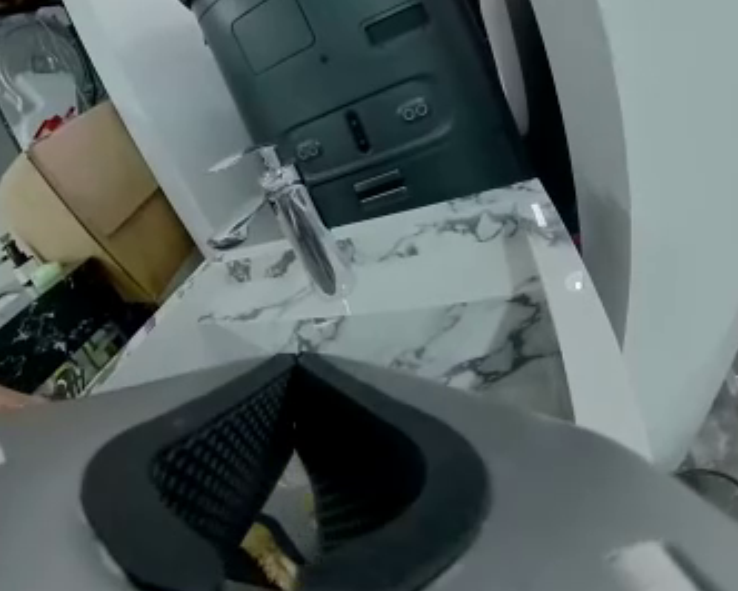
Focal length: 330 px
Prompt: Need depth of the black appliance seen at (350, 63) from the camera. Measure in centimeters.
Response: 51 cm

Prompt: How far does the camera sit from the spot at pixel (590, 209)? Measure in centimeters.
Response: 48 cm

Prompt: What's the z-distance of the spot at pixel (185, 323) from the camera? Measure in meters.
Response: 0.40 m

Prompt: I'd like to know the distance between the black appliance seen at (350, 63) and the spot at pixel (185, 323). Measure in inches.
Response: 20 in

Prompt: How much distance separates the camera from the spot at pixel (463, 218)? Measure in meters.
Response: 0.33 m

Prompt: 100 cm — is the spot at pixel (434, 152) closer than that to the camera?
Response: yes

